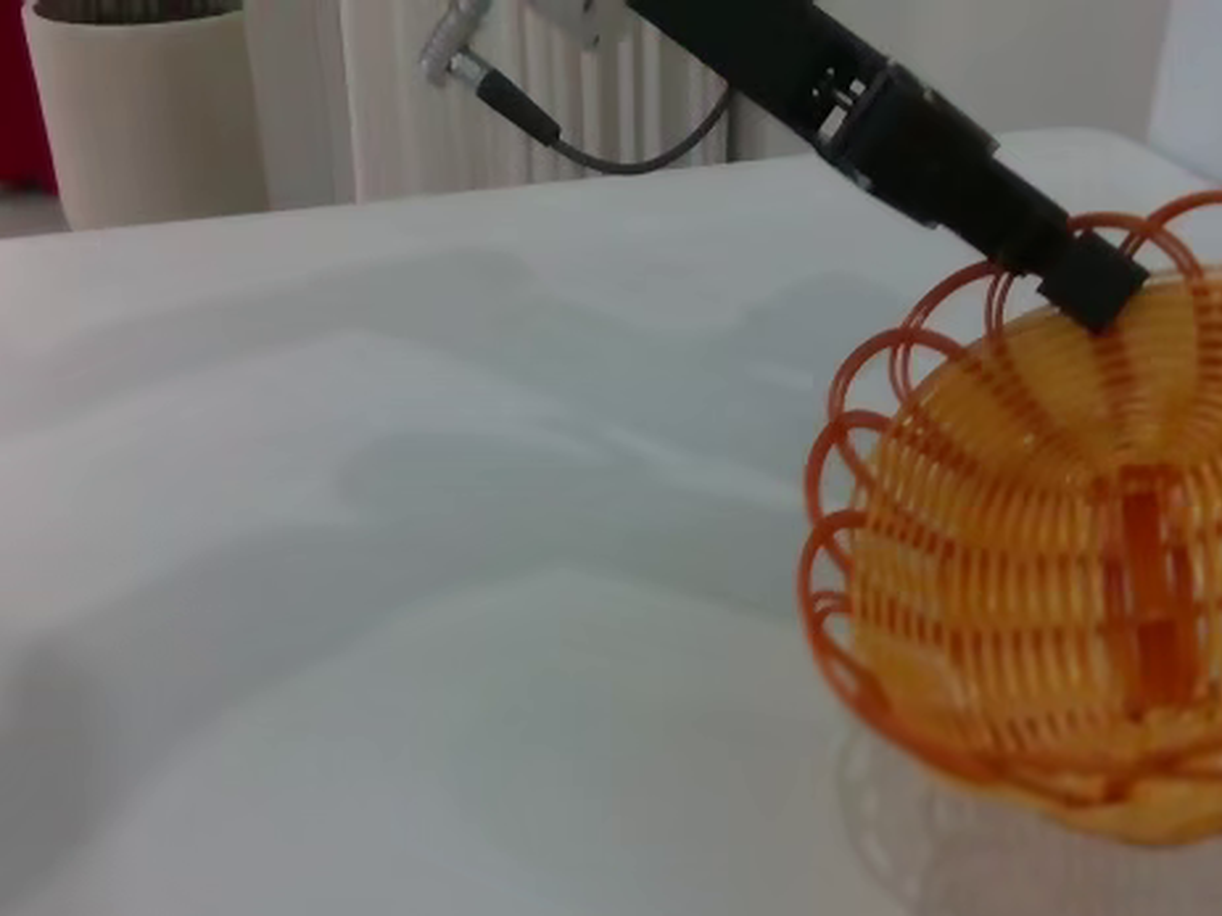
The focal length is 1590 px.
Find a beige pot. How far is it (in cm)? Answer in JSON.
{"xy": [151, 101], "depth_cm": 188.6}
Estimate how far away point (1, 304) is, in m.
0.632
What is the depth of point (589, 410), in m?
0.533
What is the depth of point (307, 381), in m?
0.559
